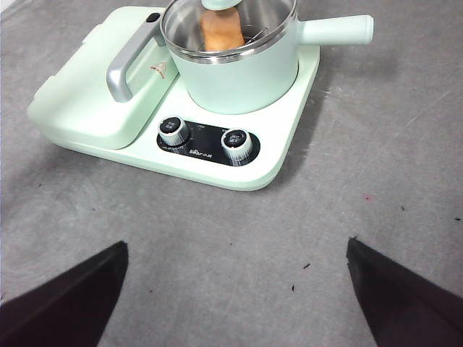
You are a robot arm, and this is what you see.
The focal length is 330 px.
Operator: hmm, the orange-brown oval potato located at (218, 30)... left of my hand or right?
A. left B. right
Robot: A. left
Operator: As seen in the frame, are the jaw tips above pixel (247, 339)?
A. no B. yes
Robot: B. yes
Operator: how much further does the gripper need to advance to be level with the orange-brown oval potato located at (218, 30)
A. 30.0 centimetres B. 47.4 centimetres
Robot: A. 30.0 centimetres
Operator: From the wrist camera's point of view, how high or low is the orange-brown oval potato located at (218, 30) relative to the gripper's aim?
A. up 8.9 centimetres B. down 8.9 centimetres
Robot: A. up 8.9 centimetres
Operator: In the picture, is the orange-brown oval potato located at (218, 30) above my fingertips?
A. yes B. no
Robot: A. yes
